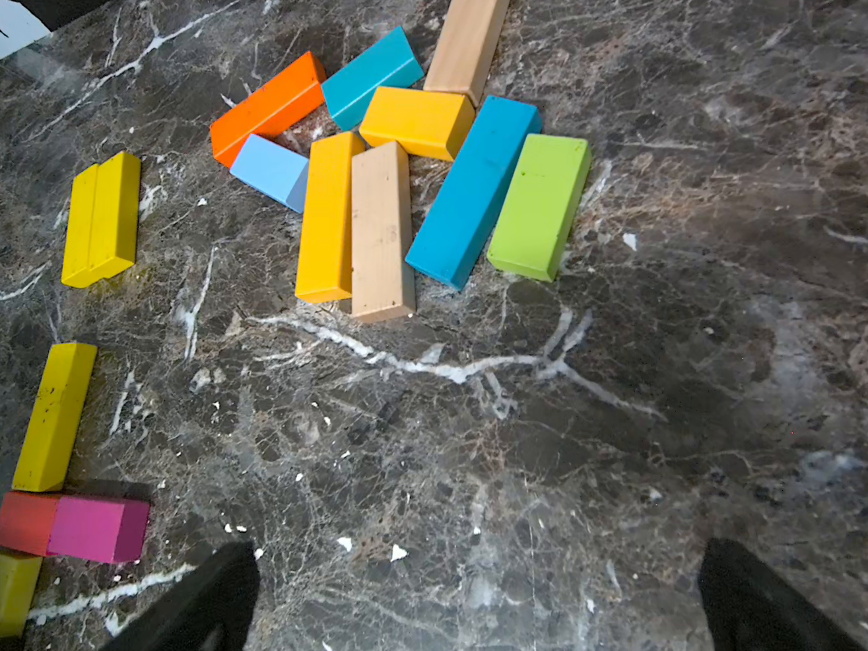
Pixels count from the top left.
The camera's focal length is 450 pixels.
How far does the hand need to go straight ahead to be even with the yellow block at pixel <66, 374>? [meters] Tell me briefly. Estimated 0.183 m.
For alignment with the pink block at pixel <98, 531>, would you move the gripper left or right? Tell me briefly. From what I can see, left.
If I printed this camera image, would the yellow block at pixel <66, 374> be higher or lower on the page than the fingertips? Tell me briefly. In the camera image, the yellow block at pixel <66, 374> appears higher than the fingertips.
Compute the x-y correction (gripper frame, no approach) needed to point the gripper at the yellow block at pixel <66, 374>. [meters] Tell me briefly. Move 0.274 m to the left and 0.083 m down.
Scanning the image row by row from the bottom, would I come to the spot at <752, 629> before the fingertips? Yes.
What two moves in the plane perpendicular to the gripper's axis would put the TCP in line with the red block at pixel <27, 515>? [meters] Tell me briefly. Go 0.277 m to the left and 0.142 m down.
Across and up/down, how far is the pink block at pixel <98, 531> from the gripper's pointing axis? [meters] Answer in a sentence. It's 0.211 m to the left and 0.128 m down in the gripper's frame.
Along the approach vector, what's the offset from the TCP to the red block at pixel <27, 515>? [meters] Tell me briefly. I'd say 0.127 m.
